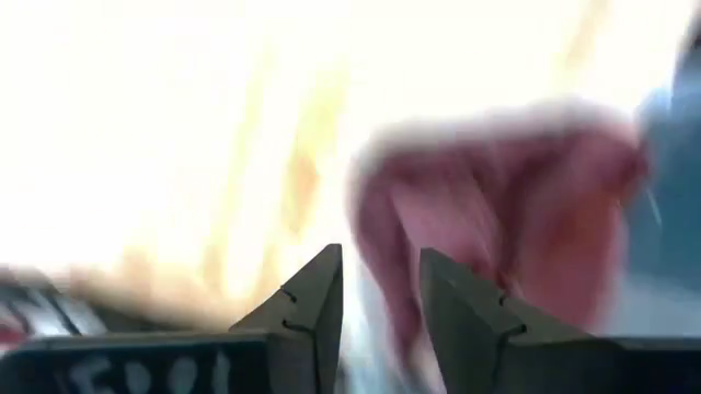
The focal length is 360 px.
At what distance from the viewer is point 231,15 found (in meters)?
0.258

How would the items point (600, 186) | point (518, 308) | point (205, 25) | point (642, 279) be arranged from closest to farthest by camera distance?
point (518, 308) → point (205, 25) → point (600, 186) → point (642, 279)

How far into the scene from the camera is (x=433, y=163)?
304 millimetres

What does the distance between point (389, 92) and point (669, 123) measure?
244 millimetres

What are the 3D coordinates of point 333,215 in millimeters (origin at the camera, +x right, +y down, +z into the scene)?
(-18, 13, 317)

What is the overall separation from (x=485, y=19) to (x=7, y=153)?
1.294 feet

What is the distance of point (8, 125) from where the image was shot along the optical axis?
0.277m

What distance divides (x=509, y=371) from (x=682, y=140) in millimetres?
372

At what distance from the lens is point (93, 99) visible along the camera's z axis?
27.3cm

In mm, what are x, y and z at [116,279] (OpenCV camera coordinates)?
(-223, 74, 330)

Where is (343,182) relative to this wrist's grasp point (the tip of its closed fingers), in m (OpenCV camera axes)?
(-0.019, -0.035, 0.196)

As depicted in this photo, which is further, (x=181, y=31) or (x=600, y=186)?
(x=600, y=186)

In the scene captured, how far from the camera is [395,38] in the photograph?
0.268 m

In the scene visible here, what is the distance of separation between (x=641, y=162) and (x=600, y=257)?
93 millimetres

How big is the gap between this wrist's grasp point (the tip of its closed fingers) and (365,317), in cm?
26.8

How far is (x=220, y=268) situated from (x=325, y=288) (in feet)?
0.935

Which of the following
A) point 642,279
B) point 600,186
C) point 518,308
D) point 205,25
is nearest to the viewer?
point 518,308

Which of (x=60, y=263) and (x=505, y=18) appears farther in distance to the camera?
(x=60, y=263)

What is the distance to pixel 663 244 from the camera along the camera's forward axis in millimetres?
353

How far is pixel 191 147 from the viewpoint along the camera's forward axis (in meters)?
0.290

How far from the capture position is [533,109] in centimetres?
29.1

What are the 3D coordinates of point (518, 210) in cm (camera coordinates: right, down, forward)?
(14.9, 0.9, 31.9)

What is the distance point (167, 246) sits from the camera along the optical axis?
0.321 metres

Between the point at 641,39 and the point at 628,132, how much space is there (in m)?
0.073

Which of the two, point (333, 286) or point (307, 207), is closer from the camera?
point (333, 286)

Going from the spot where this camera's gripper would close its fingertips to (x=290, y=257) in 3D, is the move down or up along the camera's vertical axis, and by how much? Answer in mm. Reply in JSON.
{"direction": "down", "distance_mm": 34}

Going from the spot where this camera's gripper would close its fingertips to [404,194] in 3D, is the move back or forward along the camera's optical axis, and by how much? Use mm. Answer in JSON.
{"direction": "forward", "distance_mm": 203}
